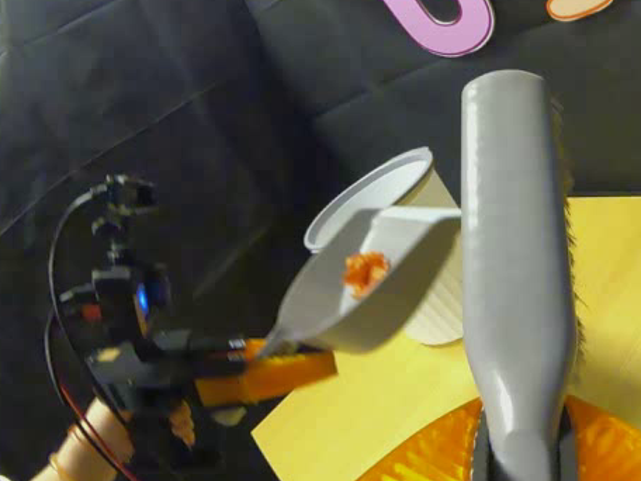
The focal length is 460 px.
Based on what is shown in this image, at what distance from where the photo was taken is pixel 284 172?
1391mm

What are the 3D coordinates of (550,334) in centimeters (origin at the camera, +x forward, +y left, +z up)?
(9.9, -5.5, -2.8)

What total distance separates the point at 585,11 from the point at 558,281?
2.115 feet

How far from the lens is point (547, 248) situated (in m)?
0.107

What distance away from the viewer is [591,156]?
2.160 feet

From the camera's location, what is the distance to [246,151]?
1316 millimetres

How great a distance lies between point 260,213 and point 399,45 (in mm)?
700

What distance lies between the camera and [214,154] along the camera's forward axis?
49.63 inches

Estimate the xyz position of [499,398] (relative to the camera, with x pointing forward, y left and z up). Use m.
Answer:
(0.099, -0.040, -0.046)

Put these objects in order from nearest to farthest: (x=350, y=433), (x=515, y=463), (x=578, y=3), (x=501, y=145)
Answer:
(x=515, y=463)
(x=501, y=145)
(x=578, y=3)
(x=350, y=433)

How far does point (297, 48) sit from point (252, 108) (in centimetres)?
27.3

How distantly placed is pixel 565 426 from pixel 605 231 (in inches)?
25.12

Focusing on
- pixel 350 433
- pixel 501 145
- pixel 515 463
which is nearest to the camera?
pixel 515 463

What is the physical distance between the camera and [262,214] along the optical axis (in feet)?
4.460

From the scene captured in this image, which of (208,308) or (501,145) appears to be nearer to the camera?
(501,145)

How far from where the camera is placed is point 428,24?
0.767m

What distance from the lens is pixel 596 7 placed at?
1.582 feet

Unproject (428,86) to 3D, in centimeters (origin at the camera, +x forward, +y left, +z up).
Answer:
(87.3, -20.8, 36.4)

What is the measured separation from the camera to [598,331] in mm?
496

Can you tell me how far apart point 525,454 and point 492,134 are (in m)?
0.105

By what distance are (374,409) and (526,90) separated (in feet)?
2.272

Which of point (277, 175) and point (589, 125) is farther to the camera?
point (277, 175)

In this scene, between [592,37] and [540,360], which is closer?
[540,360]
